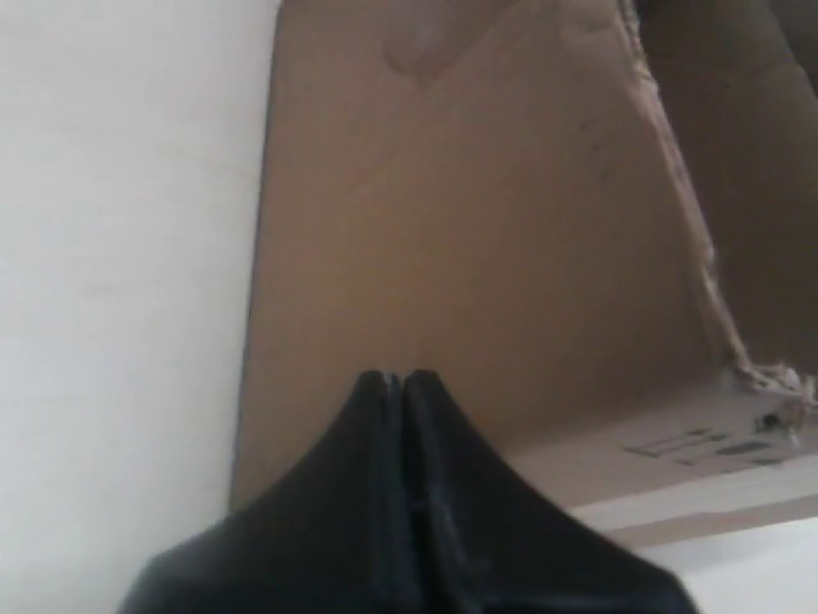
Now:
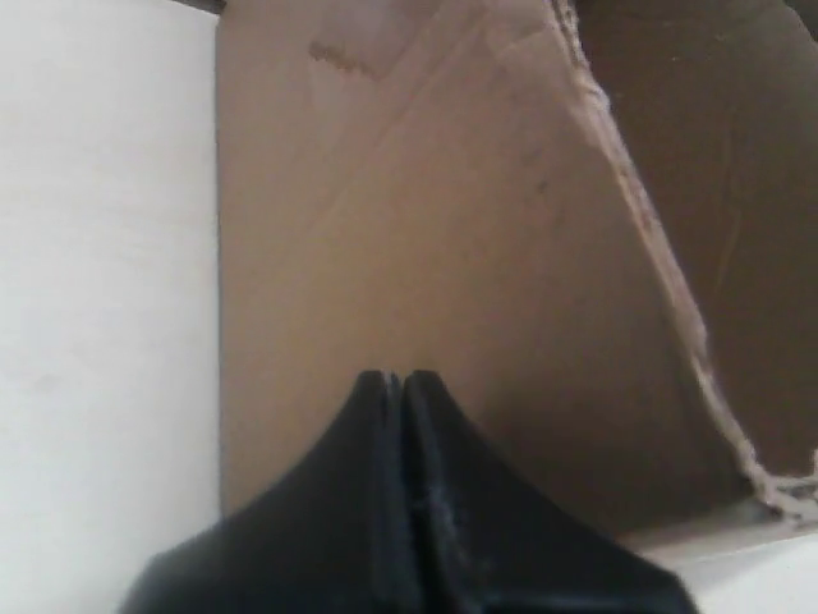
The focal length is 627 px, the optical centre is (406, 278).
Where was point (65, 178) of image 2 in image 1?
[127, 118]
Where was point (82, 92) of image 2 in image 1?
[148, 45]
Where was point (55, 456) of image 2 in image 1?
[99, 357]
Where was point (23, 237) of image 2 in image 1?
[87, 163]
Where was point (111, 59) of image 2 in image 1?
[176, 20]
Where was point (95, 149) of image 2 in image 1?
[155, 97]
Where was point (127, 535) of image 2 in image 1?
[154, 437]
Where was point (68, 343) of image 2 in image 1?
[118, 263]
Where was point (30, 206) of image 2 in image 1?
[94, 137]
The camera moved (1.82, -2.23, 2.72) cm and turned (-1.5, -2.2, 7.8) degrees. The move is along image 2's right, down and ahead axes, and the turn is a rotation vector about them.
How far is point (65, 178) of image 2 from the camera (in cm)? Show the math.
In image 1: (127, 118)
Lens distortion: small
Without the rotation = (127, 118) rotated by (1.5, 2.2, -7.8) degrees = (134, 141)
Parallax in x = 134 - 65 = 69 px
Pixels from centre = 134 - 406 = -272 px
Depth = (focal length * move right - pixels from centre * move ahead) / parallax = (627 * 1.82 - (-272) * 2.72) / 69 = (1141.14 - (-739.84)) / 69 = 1880.98 / 69 = 27.3 cm
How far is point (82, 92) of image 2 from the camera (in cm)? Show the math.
In image 1: (148, 45)
Lens distortion: small
Without the rotation = (148, 45) rotated by (1.5, 2.2, -7.8) degrees = (143, 66)
Parallax in x = 143 - 82 = 61 px
Pixels from centre = 143 - 406 = -263 px
Depth = (focal length * move right - pixels from centre * move ahead) / parallax = (627 * 1.82 - (-263) * 2.72) / 61 = (1141.14 - (-715.36)) / 61 = 1856.5 / 61 = 30.4 cm
